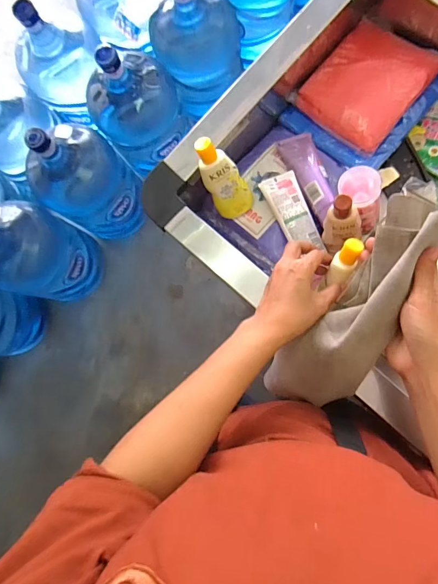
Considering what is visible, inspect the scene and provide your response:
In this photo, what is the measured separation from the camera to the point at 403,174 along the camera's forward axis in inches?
22.39

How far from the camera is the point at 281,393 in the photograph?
0.507 m

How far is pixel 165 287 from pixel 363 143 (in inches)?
37.96

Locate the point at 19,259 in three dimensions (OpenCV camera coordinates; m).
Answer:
(-0.606, -0.098, 1.242)

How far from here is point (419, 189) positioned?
547 millimetres

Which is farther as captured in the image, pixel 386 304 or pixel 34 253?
pixel 34 253

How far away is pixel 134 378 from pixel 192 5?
118.0cm

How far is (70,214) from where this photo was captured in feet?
4.464

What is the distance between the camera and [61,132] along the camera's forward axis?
4.277ft

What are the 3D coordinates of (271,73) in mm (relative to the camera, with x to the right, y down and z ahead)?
(76, -305, 543)

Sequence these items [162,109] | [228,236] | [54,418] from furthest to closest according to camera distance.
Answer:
1. [54,418]
2. [162,109]
3. [228,236]

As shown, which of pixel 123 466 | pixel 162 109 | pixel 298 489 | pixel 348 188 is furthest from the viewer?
pixel 162 109

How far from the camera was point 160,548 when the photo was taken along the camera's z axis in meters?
0.220

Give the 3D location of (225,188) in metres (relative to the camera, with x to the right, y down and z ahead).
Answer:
(0.010, -0.142, 0.540)

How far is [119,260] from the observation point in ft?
4.996

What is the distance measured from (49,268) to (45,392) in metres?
0.541

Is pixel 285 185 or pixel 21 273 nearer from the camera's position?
pixel 285 185

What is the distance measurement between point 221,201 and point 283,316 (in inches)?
8.92

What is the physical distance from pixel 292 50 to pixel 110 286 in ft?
3.832

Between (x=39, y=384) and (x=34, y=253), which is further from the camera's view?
(x=39, y=384)

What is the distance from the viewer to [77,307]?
1512 millimetres

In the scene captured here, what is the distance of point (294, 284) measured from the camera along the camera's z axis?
16.44 inches

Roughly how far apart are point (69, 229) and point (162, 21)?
695 millimetres
